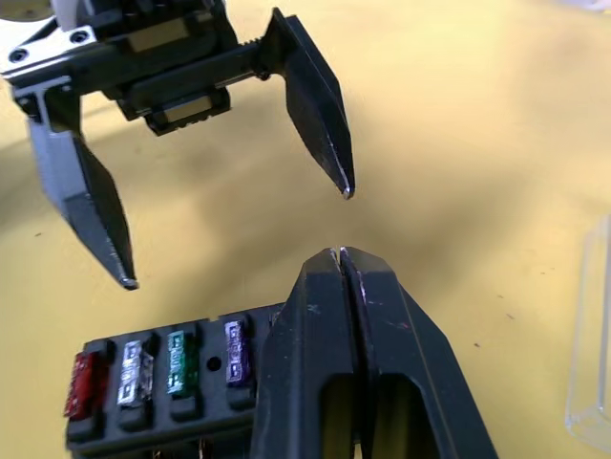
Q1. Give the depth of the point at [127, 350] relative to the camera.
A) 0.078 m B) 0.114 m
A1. B

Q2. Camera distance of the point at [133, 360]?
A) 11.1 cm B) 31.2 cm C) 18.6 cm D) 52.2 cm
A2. A

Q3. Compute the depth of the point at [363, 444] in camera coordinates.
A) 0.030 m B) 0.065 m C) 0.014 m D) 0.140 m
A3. B

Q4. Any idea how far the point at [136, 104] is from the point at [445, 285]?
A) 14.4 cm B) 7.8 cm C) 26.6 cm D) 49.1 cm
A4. A

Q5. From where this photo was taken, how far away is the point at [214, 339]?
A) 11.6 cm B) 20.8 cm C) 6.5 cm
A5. A

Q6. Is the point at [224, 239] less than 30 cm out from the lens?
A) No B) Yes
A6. B

